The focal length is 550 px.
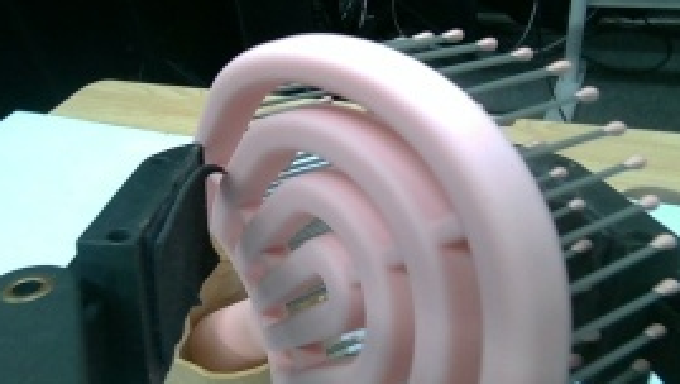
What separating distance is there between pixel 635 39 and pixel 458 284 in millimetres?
2057

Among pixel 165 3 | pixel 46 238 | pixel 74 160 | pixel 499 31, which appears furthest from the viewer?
pixel 499 31

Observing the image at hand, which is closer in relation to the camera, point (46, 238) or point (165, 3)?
point (46, 238)

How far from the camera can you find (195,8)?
142.6 centimetres

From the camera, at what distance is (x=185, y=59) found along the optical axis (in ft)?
5.04

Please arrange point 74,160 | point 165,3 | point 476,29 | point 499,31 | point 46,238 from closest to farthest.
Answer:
1. point 46,238
2. point 74,160
3. point 165,3
4. point 476,29
5. point 499,31

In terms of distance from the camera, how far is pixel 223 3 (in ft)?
4.56

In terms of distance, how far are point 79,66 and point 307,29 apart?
25.64 inches

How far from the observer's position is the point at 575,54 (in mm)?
1546

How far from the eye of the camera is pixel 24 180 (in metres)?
0.42

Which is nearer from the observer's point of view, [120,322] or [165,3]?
[120,322]

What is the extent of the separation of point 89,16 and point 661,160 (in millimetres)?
1398

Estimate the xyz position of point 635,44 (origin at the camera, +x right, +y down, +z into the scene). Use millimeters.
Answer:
(945, -476, 1790)

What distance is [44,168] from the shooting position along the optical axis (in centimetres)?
43.0

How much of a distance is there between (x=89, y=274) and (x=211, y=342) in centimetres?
12.7

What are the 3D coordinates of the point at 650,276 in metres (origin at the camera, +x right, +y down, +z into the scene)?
(0.041, 0.011, 0.075)

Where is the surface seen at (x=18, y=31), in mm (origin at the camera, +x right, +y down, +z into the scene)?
(-743, -372, 1213)

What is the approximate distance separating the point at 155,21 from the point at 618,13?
4.845 ft

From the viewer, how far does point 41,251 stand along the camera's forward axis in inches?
13.87

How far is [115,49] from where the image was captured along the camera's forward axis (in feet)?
4.83

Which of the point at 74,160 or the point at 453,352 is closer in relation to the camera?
the point at 453,352

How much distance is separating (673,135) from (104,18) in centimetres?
141.2

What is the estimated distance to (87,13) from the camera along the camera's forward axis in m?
1.36
